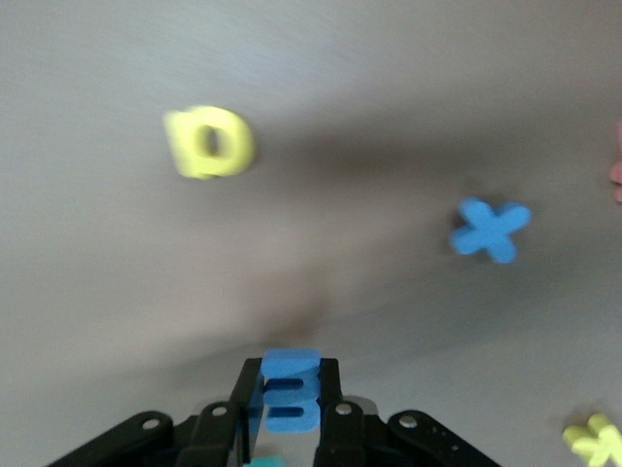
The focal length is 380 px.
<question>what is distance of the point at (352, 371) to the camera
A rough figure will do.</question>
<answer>I'd estimate 0.18 meters.</answer>
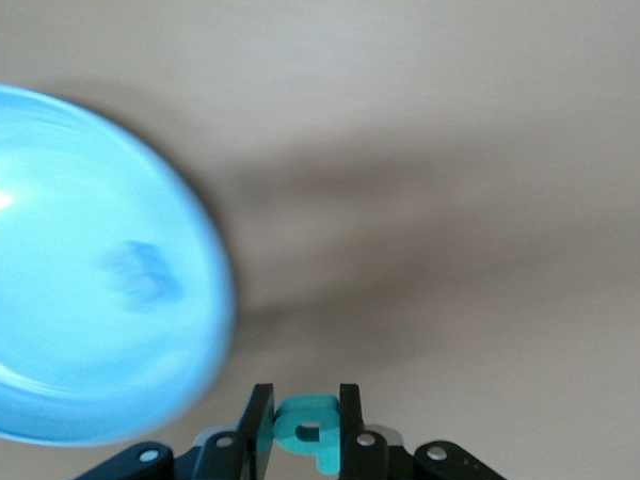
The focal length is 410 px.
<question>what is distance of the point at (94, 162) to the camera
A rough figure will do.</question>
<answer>I'd estimate 0.21 meters.</answer>
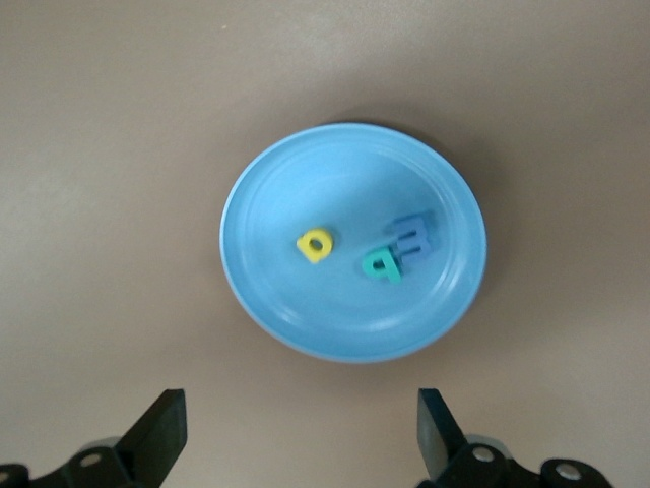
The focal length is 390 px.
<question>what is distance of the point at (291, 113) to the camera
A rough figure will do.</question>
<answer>I'd estimate 0.27 meters.</answer>
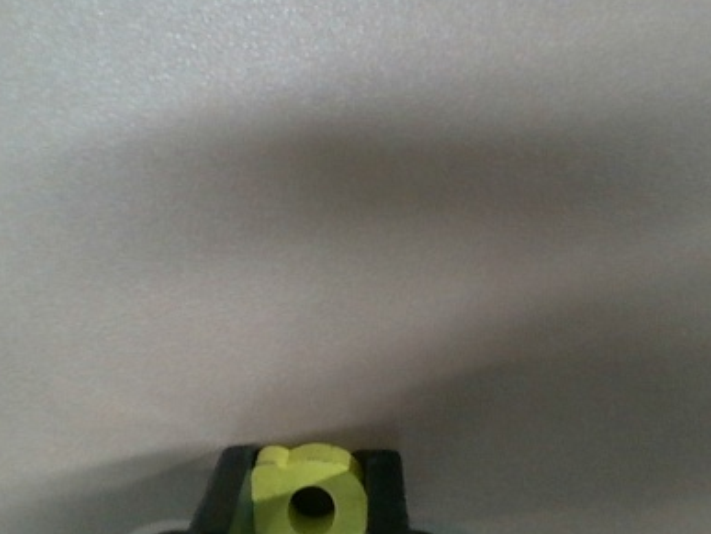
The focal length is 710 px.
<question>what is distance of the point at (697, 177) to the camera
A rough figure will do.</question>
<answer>I'd estimate 0.14 meters.</answer>
